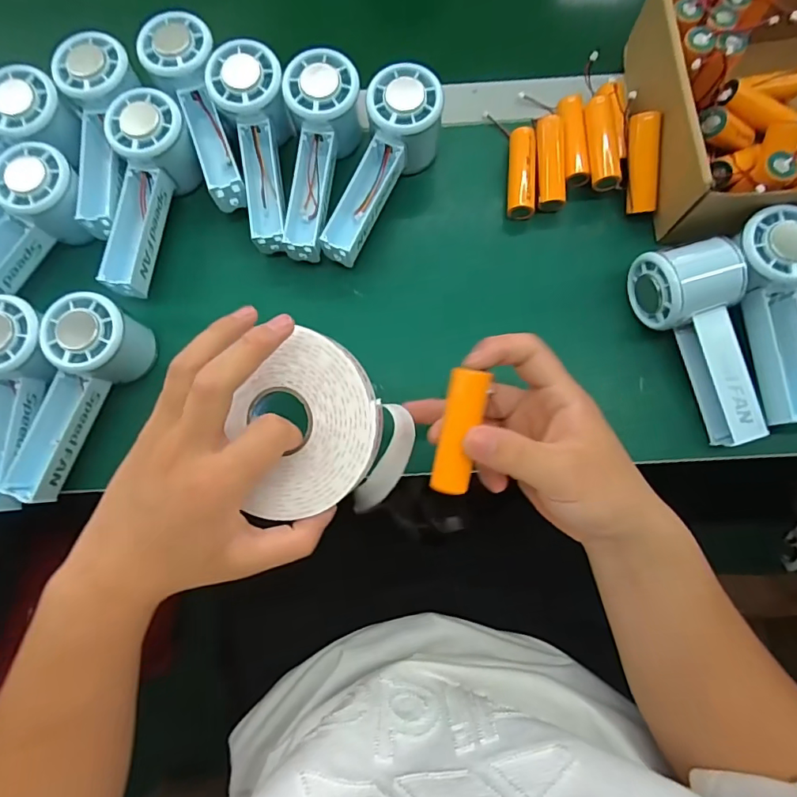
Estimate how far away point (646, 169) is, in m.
0.371
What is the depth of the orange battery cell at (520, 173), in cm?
39.8
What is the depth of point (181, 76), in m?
0.364
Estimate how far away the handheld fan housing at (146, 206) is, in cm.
38.2
